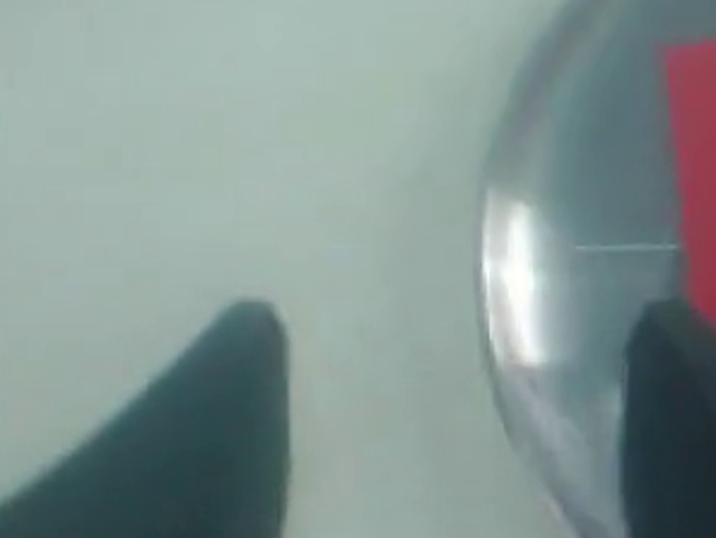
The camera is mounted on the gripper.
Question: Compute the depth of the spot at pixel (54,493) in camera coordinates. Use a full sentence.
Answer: Measured from the camera, the spot at pixel (54,493) is 0.084 metres away.

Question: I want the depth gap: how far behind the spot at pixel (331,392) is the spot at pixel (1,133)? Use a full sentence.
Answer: Relative to the camera, the spot at pixel (1,133) is deeper than the spot at pixel (331,392) by 0.067 metres.

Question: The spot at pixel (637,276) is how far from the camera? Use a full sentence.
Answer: The spot at pixel (637,276) has a depth from the camera of 0.338 metres.

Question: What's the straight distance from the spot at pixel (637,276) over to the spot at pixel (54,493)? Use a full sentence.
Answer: Going straight from the spot at pixel (637,276) to the spot at pixel (54,493) covers 0.273 metres.

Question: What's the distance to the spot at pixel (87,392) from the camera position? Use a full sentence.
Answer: The spot at pixel (87,392) lies at roughly 0.382 metres from the camera.

